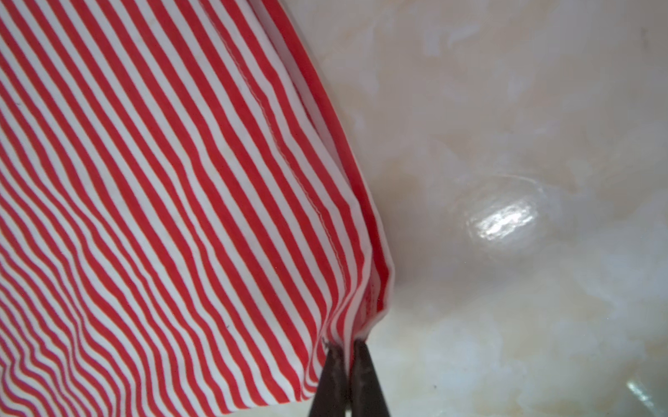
> Who's farther from the camera here, the spot at pixel <42, 247> or the spot at pixel <227, 238>?
It's the spot at pixel <42, 247>.
> how far away is the spot at pixel <612, 375> from the camera in this shot
Measure in inches.
It's 4.1 inches away.
> Which is further off, the spot at pixel <281, 387> or the spot at pixel <569, 190>?
I'd go with the spot at pixel <281, 387>.
> Camera-to-spot at pixel <643, 165> range, in inches?
Close to 3.4 inches.
